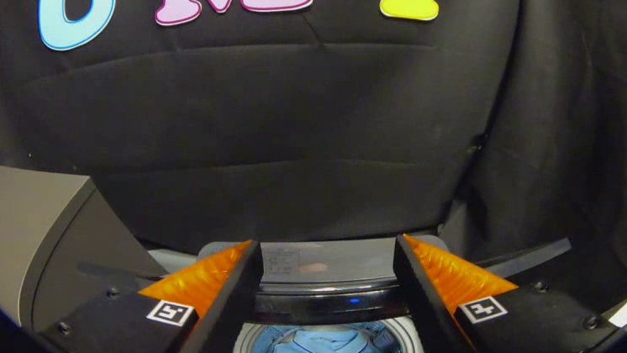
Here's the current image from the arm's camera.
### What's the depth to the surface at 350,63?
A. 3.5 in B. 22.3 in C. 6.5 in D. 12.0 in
B

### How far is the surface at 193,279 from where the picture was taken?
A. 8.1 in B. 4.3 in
B

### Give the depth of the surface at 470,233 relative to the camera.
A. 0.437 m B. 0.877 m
B

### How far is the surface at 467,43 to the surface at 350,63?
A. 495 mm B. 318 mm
B

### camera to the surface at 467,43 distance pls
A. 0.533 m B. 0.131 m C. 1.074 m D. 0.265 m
A

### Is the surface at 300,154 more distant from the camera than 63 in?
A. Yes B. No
B

